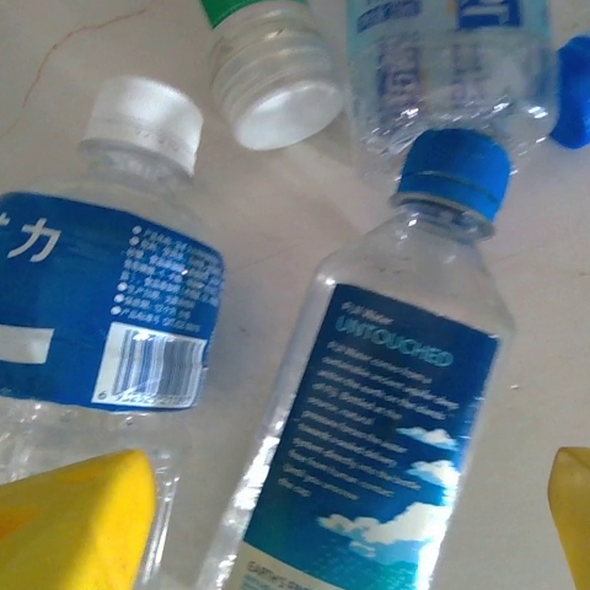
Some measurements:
Pointing the fingers straight at the white-capped bottle located at <73, 309> calls for a shift of 2.4 inches to the left and 0.9 inches up.
For the arm to point straight at the blue-capped bottle located at <379, 407>, its up/down shift in the gripper's own frame is 0.2 inches up.
The approach depth from the fingertips to the blue-capped bottle located at <379, 407> is about 0.6 inches.
